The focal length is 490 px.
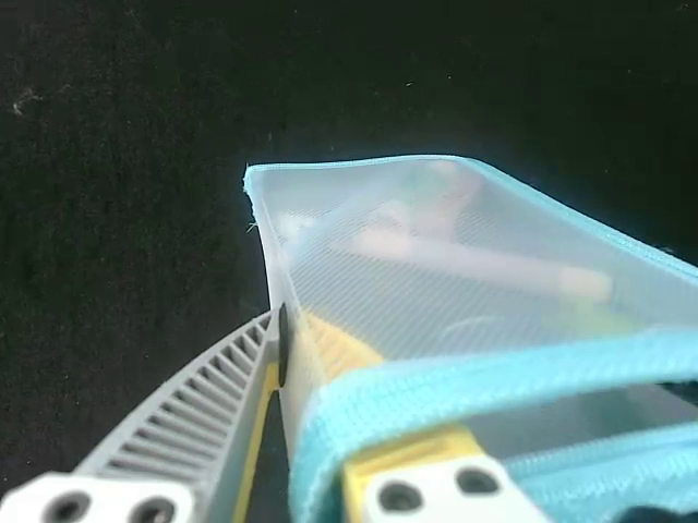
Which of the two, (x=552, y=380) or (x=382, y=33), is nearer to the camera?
(x=552, y=380)

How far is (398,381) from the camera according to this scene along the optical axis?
3.62 inches

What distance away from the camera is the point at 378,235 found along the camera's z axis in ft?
0.809

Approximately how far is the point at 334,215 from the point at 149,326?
0.128 meters

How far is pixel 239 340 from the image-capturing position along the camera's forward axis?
0.406 ft

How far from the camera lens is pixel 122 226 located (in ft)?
0.997

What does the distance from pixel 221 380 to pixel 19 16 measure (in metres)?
0.349

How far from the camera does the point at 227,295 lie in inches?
11.55

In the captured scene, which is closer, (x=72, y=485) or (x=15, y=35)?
(x=72, y=485)

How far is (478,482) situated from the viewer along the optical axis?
7.7 centimetres

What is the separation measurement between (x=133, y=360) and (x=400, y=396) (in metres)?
0.238

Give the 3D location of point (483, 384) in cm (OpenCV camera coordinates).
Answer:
(2.8, 2.5, 9.6)

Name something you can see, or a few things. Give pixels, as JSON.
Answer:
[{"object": "blue zip band", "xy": [491, 381]}, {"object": "pouch", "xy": [458, 283]}, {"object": "long pale pen", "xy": [480, 267]}]

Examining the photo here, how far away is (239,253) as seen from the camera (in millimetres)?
299

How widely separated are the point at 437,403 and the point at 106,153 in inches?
11.48

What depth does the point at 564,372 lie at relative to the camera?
0.342 feet

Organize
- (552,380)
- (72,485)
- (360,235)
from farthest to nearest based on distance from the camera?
(360,235) > (552,380) > (72,485)

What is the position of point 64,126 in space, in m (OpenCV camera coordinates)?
(-0.173, -0.081, 0.317)
